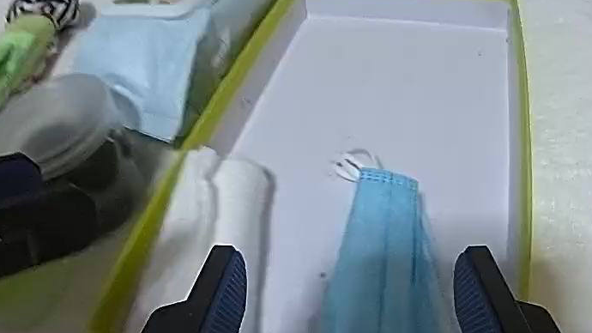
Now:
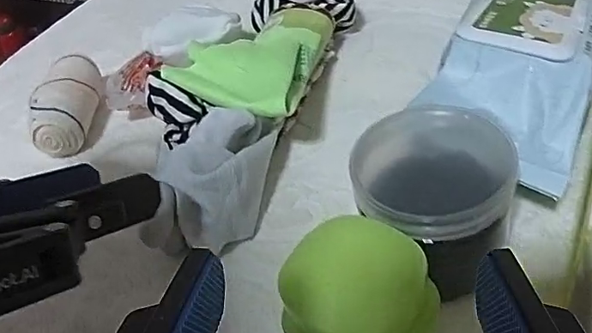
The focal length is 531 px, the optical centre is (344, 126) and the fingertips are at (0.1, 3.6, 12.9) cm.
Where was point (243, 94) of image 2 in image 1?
out of view
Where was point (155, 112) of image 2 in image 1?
out of view
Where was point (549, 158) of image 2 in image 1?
[164, 106]
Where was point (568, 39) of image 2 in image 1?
out of view
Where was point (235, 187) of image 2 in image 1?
out of view
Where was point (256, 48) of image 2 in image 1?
out of view
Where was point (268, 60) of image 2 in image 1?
out of view
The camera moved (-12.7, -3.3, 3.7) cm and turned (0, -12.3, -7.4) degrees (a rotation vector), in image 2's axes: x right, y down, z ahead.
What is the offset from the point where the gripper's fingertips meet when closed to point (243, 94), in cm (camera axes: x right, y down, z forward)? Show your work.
Same point in image 1: out of view, so can't triangulate
Depth by eye: about 27.9 cm
Right of the camera = (x - centre x) * depth / focal length = (243 - 344) * 27.9 / 531 = -5.3 cm
Down from the camera = (y - centre y) * depth / focal length = (94 - 126) * 27.9 / 531 = -1.7 cm
From the fingertips = (right, down, depth) - fingertips = (-5.3, -1.7, 27.9) - (0.1, 3.6, 12.9) = (-5.4, -5.3, 15.0) cm
If I closed now, would that point be between the fingertips? no
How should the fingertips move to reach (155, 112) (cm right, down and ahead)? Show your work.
Same point in image 1: out of view, so can't triangulate
Depth by eye: about 29.8 cm
Right of the camera: about -11.1 cm
Down from the camera: about -0.9 cm
From the fingertips = (right, down, depth) - fingertips = (-11.1, -0.9, 29.8) - (0.1, 3.6, 12.9) = (-11.2, -4.5, 16.9) cm
If I closed now, would that point be between the fingertips? no
